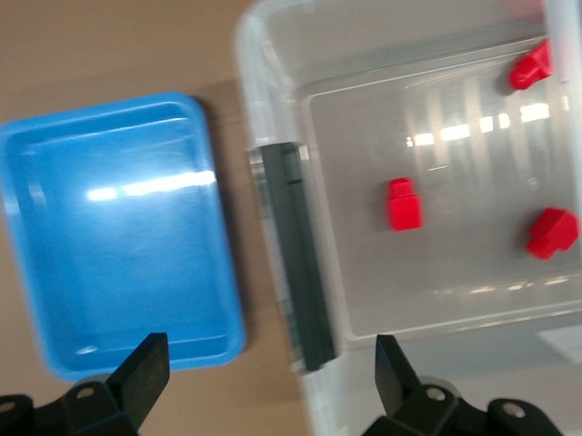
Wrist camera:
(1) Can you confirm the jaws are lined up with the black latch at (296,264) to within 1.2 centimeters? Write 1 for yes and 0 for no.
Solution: 0
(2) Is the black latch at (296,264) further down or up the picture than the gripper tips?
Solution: Up.
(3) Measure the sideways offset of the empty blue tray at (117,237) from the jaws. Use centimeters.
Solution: 21.7 centimeters left.
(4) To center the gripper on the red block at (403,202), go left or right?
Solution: Right.
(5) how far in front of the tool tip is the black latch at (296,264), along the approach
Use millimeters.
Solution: 102 millimeters.
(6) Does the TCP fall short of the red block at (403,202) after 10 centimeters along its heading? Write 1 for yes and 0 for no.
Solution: 1
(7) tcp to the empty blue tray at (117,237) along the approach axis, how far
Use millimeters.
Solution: 289 millimeters.
